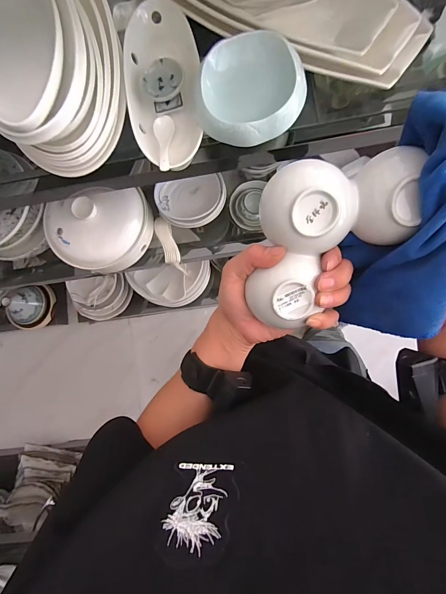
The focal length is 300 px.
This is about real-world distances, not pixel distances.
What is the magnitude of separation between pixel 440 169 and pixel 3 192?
0.83m

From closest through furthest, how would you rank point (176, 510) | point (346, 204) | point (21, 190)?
point (176, 510)
point (346, 204)
point (21, 190)

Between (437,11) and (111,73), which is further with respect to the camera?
(437,11)

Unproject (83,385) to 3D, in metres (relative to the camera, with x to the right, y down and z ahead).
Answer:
(-0.734, 0.465, 1.584)

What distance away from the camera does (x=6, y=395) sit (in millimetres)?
1603

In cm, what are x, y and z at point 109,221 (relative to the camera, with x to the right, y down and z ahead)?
(-31.1, -20.6, 83.3)

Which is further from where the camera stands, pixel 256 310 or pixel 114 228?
pixel 114 228

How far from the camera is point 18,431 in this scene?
1573mm

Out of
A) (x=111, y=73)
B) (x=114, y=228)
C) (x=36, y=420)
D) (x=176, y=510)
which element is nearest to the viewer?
(x=176, y=510)

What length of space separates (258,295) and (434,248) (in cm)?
15.1

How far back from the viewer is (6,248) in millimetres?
862

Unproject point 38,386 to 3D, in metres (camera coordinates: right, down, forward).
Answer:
(-0.963, 0.468, 1.575)

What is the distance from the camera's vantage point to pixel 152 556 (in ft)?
0.61

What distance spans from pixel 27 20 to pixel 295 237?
21.80 inches

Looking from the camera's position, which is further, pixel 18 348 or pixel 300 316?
pixel 18 348

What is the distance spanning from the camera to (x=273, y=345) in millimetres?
522

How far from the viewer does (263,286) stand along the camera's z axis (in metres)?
0.29

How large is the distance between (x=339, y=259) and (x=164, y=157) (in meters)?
0.40

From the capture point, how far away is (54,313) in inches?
58.21

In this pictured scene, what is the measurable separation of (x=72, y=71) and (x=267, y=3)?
0.38 meters

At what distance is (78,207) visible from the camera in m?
0.79

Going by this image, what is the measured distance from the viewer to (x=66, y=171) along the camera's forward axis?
0.56 meters

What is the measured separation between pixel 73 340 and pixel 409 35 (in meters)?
1.66
